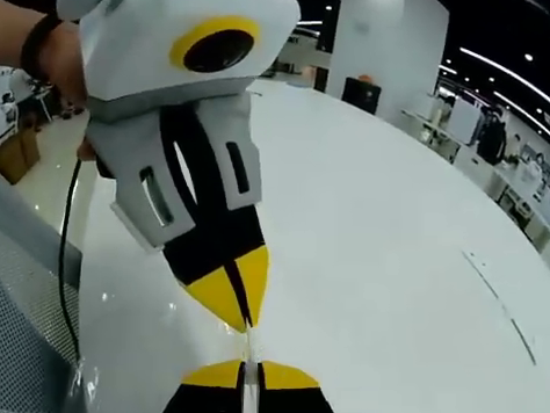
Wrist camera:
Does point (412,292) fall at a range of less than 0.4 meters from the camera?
Yes

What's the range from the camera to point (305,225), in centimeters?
Measured from the camera, point (305,225) is 33.6 centimeters away.

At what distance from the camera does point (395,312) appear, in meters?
From the lens, point (395,312) is about 0.241 meters away.

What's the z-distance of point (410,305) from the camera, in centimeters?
The estimated depth of point (410,305) from the camera is 25.2 centimeters.

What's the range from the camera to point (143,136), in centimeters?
The camera is separated from point (143,136) by 9.1 centimeters.

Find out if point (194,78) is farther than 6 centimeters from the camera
Yes

